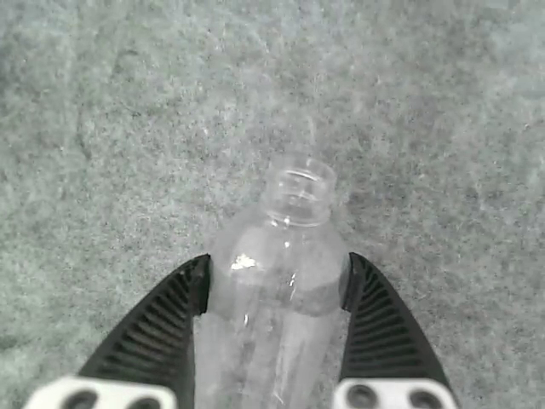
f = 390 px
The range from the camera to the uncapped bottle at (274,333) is 6 in.
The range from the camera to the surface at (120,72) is 6 in.
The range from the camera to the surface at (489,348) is 7 in.
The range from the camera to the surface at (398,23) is 6 in.
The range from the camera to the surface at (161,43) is 6 in.
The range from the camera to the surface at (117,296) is 6 in.
